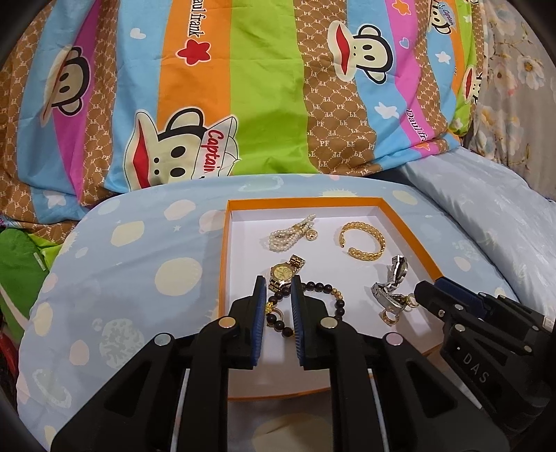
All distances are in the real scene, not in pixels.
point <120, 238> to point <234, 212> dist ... 16 cm.
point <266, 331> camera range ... 16 cm.
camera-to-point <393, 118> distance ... 40 cm.
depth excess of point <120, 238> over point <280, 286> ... 4 cm.
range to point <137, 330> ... 14 cm.
